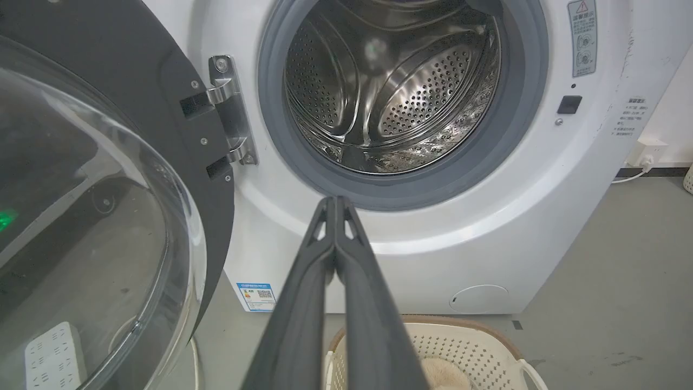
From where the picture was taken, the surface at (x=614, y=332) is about 0.532 m away.
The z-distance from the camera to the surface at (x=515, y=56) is 0.294 m.
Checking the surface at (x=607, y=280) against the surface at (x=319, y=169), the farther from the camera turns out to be the surface at (x=607, y=280).
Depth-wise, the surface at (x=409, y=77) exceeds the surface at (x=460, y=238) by 0.226 m.
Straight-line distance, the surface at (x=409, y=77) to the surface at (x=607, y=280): 0.715 m.
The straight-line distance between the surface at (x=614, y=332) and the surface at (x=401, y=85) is 0.733 m.
